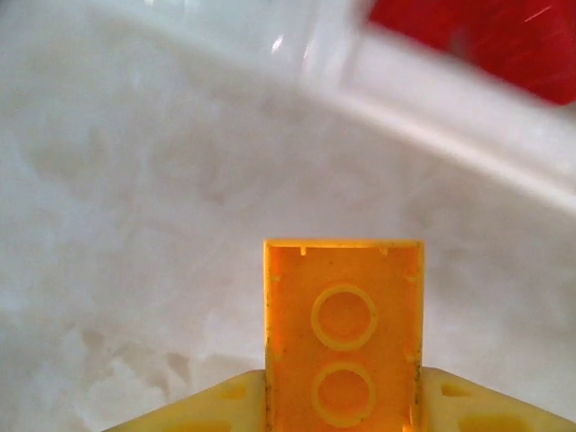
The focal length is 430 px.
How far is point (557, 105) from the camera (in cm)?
14.9
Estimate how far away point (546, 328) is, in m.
0.175
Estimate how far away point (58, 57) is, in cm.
18.1
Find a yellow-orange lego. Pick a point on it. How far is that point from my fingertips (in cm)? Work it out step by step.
Where the fingertips would meet: pixel (336, 394), depth ≈ 9.3 cm
Yellow-orange lego: pixel (345, 300), depth ≈ 8.2 cm
Forward = object depth - fingertip depth = 8.2 - 9.3 = -1.1 cm
Right of the fingertips ≈ 0.2 cm
Down from the fingertips ≈ -2.3 cm
Distance = √(forward² + right² + down²) = √((-1.1)² + 0.2² + (-2.3)²) = 2.6 cm
